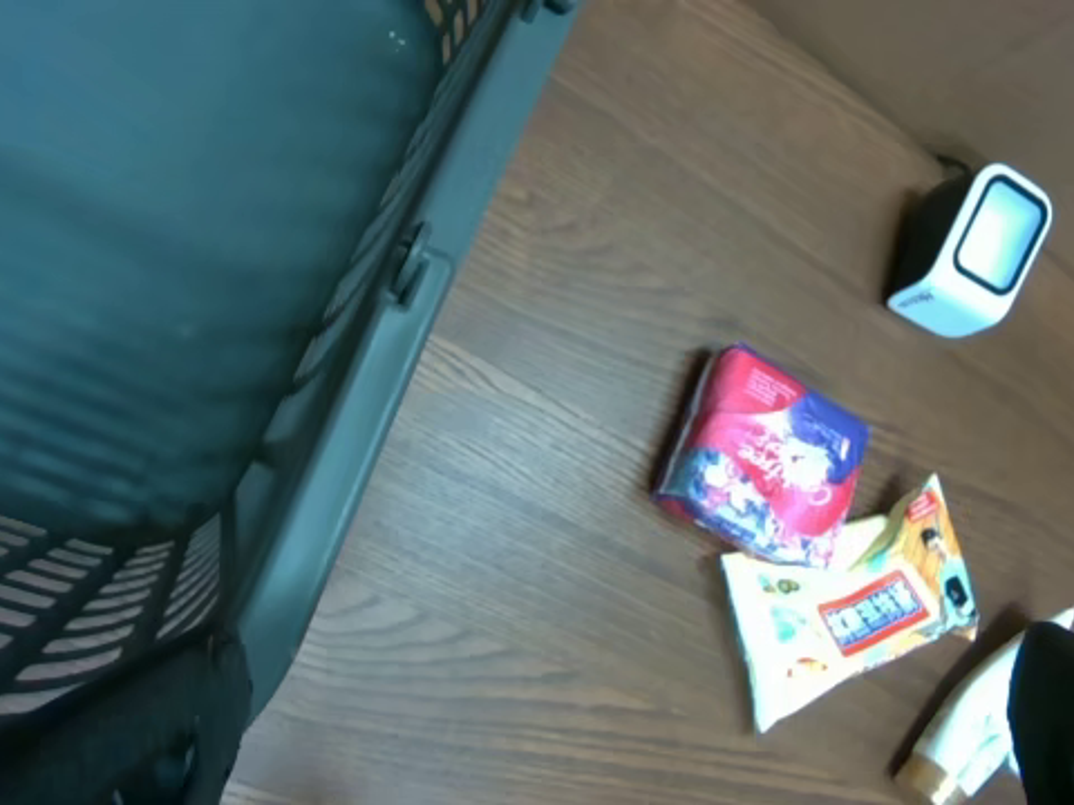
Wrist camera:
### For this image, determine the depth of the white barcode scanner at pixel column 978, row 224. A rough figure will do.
The range from the camera to the white barcode scanner at pixel column 978, row 224 is 23in.

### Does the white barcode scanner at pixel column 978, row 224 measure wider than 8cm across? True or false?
true

